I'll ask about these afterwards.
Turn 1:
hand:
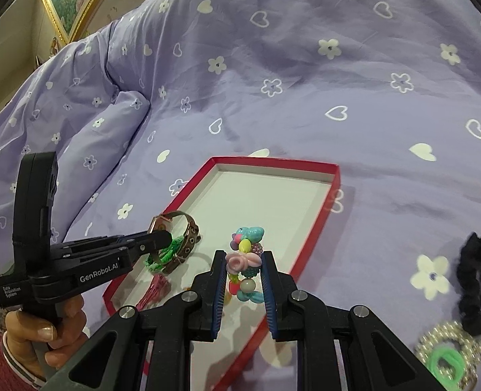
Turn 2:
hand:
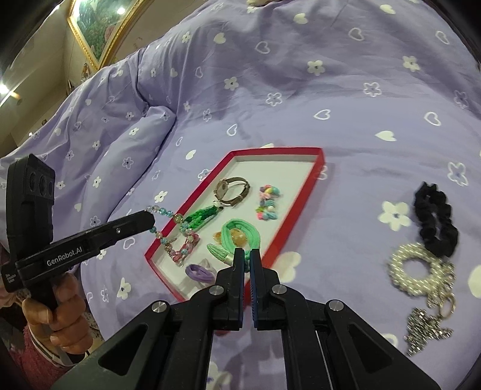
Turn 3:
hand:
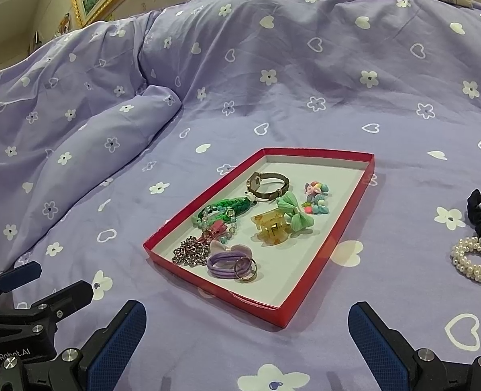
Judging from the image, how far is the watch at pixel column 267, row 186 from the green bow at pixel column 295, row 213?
~5.2 inches

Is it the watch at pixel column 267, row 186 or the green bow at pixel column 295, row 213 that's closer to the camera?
The green bow is closer.

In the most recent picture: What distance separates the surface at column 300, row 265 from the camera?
I'd estimate 9.1 inches.

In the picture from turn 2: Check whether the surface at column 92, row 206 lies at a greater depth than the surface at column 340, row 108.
Yes.

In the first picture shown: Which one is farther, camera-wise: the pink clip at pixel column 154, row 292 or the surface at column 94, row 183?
The surface at column 94, row 183 is the farther one.

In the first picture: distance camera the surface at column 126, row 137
Roughly 23.0 inches.

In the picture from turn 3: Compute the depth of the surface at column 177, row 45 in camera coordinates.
Somewhere near 26.8 inches.

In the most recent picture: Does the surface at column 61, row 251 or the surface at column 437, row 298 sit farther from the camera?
The more distant is the surface at column 61, row 251.

